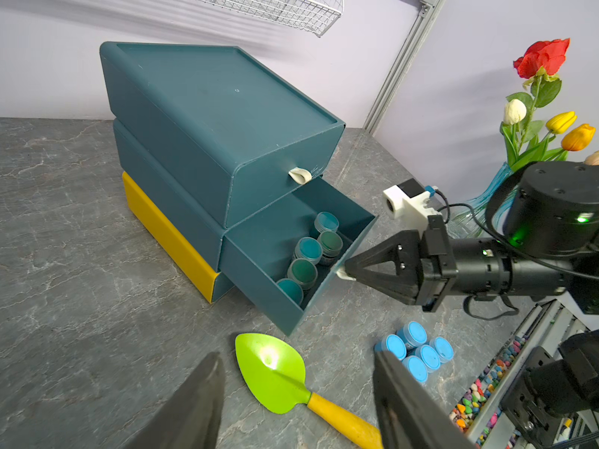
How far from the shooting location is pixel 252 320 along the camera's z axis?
1.166 ft

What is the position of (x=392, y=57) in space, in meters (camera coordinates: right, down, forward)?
(0.305, -0.512, 0.825)

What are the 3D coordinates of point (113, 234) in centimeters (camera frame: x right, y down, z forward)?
(-27.1, 1.3, 36.2)

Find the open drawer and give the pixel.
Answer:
(260, 265)

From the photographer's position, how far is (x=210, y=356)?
8.8 cm

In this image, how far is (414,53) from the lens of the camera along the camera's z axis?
79.7 cm

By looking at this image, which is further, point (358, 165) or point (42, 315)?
point (358, 165)

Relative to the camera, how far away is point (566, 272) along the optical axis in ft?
0.74

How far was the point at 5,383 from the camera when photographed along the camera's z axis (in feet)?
0.77

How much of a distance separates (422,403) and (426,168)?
891 mm

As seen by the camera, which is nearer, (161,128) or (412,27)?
(161,128)

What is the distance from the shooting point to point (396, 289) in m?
0.27

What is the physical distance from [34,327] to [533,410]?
2.256 ft

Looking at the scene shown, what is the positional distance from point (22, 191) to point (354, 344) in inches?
20.91

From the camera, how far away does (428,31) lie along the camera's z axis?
75.9 centimetres

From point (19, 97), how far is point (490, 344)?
0.94 m

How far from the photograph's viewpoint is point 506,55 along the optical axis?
0.63 meters

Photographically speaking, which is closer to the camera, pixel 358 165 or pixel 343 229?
pixel 343 229
